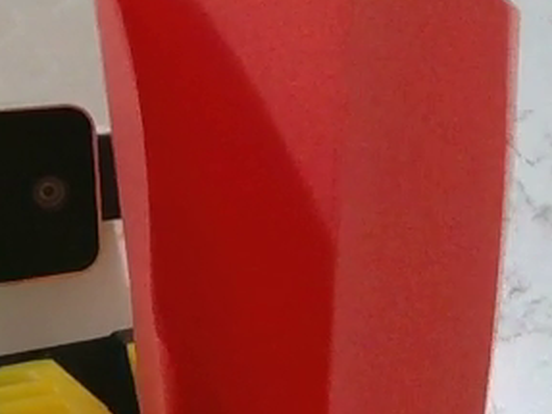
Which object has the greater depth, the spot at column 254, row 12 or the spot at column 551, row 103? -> Between the spot at column 254, row 12 and the spot at column 551, row 103, the more distant from the lens is the spot at column 551, row 103.
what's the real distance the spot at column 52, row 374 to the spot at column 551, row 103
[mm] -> From the spot at column 52, row 374 to the spot at column 551, row 103 it is 342 millimeters.
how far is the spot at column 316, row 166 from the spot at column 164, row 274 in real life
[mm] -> The segment joining the spot at column 164, row 274 and the spot at column 316, row 166 has a length of 27 millimeters.
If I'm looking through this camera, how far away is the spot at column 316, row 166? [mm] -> The camera is separated from the spot at column 316, row 166 by 112 millimeters.
